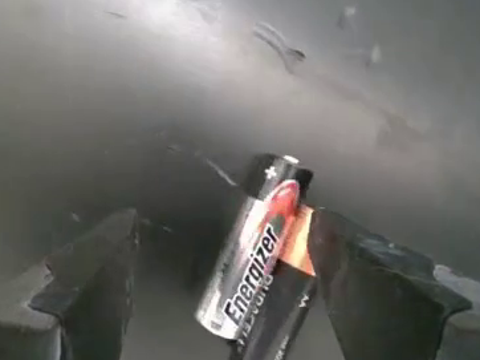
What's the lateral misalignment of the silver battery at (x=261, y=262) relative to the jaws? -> 11 mm to the right, roughly.
